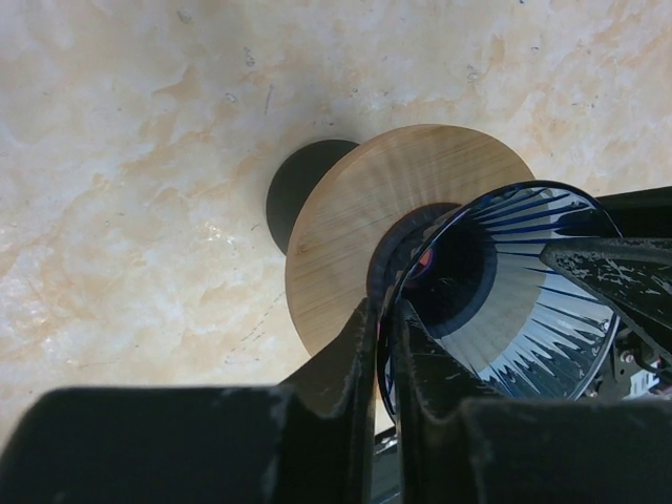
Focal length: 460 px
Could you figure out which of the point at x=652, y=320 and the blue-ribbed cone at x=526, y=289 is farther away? The blue-ribbed cone at x=526, y=289.
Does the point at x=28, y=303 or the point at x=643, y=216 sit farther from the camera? The point at x=28, y=303.
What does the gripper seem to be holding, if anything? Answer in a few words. a clear, blue-ribbed cup
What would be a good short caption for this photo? Ribbed translucent cup above a wooden disc
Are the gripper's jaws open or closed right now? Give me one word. closed
